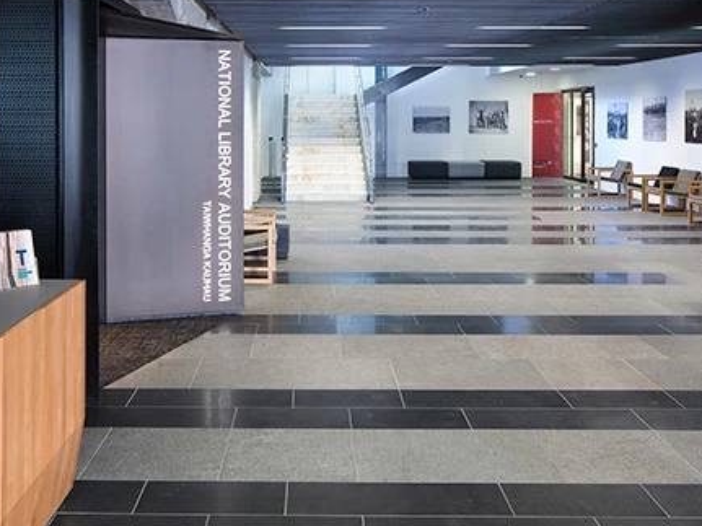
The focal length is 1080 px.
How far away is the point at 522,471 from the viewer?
4906 mm

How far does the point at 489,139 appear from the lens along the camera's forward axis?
102ft

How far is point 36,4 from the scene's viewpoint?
5.75 m

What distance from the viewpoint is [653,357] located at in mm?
7433

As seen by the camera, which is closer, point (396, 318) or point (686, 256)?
point (396, 318)

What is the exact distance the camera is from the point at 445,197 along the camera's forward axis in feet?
75.6

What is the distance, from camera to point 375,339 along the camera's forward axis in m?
7.95

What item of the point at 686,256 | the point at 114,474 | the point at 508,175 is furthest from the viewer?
the point at 508,175

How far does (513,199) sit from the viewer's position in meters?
22.5

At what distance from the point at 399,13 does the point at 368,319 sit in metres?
5.37

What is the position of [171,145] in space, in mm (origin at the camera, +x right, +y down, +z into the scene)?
(-1435, -939, 8586)

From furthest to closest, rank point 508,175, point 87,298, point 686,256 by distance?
point 508,175 > point 686,256 > point 87,298

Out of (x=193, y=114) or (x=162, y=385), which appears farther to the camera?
(x=193, y=114)

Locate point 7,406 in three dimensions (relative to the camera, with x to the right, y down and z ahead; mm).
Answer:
(-1114, 465, 3459)

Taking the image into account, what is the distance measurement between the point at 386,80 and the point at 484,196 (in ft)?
21.2

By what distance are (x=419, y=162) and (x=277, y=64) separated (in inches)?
303

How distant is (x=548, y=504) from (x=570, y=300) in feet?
18.0

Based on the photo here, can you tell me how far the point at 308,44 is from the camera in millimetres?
17699

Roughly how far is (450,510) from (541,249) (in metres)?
9.55

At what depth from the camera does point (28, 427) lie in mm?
3707

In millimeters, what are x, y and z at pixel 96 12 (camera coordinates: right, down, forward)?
(-1504, -1485, 6324)

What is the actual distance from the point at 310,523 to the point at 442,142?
1078 inches

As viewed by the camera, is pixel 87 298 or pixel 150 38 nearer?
pixel 87 298
